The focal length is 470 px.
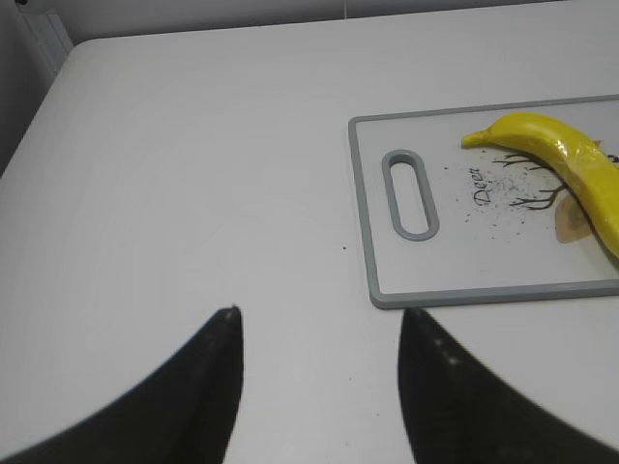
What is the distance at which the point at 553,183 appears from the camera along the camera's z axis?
43.5 cm

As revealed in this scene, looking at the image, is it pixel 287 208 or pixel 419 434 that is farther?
pixel 287 208

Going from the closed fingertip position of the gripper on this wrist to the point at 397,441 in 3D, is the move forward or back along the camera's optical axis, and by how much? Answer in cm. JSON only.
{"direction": "forward", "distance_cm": 19.3}

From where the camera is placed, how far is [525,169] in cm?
44.7

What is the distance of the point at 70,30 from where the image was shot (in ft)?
2.170

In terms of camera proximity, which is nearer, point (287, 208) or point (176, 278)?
point (176, 278)

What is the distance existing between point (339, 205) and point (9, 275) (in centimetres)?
29.9

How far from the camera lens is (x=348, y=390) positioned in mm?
336

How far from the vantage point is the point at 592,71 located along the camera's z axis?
21.16 inches

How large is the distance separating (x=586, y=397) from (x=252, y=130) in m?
0.385

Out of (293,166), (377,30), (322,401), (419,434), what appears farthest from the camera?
(377,30)

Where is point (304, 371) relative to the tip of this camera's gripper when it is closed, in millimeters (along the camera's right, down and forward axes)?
(-8, 79, 226)

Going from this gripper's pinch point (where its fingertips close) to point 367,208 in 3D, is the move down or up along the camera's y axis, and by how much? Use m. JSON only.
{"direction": "up", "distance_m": 0.042}

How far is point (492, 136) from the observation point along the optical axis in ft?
1.508

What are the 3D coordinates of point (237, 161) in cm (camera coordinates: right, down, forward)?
(-7.8, -5.8, 48.9)

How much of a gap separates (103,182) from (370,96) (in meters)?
0.301

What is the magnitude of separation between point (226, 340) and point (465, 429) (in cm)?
5.0

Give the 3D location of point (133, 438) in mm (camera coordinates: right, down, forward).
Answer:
(-24, 30, 66)

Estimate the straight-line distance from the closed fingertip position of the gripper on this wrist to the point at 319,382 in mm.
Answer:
236

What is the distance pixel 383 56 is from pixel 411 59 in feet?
0.113

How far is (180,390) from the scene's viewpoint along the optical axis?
0.262ft

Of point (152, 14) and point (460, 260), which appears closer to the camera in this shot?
point (460, 260)

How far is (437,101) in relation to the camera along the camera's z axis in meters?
0.525

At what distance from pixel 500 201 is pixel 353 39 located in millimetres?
309

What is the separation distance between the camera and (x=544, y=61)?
21.88 inches

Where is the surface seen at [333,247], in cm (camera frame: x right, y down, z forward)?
(1.8, 2.6, 41.3)

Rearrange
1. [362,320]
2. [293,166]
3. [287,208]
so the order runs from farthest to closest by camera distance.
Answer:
1. [293,166]
2. [287,208]
3. [362,320]
